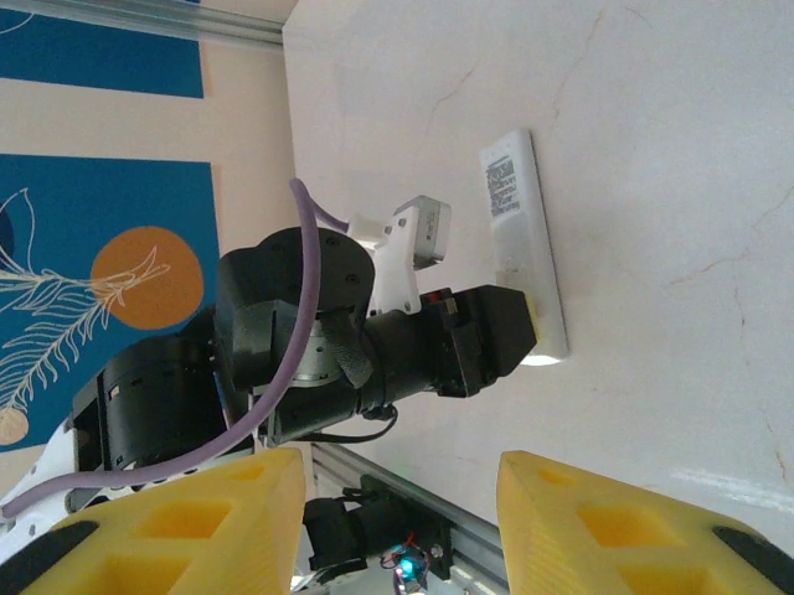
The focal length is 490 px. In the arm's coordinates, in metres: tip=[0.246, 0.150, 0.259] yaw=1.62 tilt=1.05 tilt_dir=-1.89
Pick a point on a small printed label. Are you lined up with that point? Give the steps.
Small printed label: at (501, 186)
Going straight down, the gripper lands: right of the image
Error right in the image ≈ -0.220 m
Error up in the image ≈ 0.077 m
Image right, in the arm's axes = (cos(yaw), sin(yaw)) = (cos(1.62), sin(1.62)) = (-0.049, 0.999)
Image up, in the arm's axes = (-sin(yaw), cos(yaw)) = (-0.999, -0.049)
Move = error right × image right + error up × image up = -0.220 × (-0.049, 0.999) + 0.077 × (-0.999, -0.049) = (-0.066, -0.224) m
New position = tip + move = (0.246, 0.150) + (-0.066, -0.224) = (0.180, -0.074) m
Length of the move = √((-0.066)² + (-0.224)²) = 0.234 m
Lined up (within 0.02 m)? 0.234 ≥ 0.02, so no
